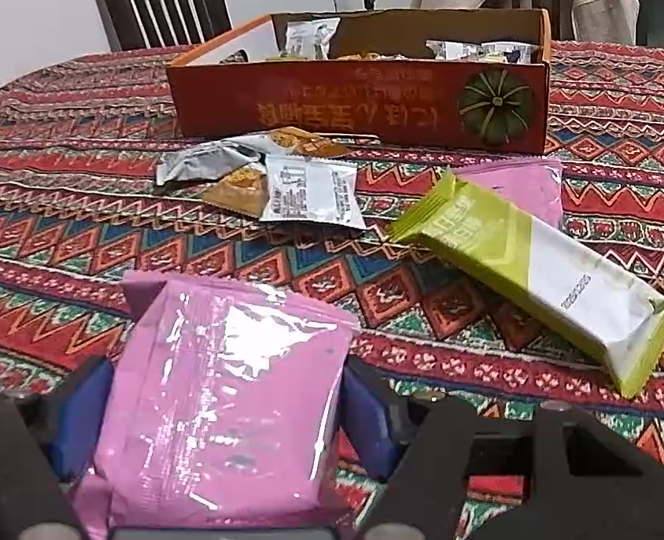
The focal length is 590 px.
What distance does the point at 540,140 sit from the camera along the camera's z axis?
0.407 meters

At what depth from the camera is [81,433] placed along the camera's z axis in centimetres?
10.0

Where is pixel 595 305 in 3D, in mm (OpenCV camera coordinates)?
(117, 17, 239)

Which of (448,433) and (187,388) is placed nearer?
(448,433)

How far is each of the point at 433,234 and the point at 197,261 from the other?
142 mm

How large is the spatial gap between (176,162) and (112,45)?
0.786 m

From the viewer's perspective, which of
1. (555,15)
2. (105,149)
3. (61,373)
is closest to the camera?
(61,373)

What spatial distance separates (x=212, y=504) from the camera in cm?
10.5

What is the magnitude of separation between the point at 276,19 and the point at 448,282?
1.551ft

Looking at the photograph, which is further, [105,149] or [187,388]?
[105,149]

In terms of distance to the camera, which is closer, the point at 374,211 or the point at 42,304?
the point at 42,304

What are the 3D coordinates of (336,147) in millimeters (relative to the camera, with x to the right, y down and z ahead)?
(4, -93, 442)

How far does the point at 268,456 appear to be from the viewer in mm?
113

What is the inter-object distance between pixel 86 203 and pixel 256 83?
168 millimetres

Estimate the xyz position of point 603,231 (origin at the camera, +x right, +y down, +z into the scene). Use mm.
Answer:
(163, -20, 323)

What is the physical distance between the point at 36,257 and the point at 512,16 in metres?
0.508

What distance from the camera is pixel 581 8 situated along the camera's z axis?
45.89 inches

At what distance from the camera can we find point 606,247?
31.0 centimetres

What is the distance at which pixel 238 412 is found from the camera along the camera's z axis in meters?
0.118

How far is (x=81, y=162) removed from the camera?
0.499m

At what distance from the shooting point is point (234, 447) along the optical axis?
0.113 m

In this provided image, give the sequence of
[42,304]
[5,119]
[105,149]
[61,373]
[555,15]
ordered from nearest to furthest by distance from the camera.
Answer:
[61,373], [42,304], [105,149], [5,119], [555,15]

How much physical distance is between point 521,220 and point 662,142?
0.234 metres
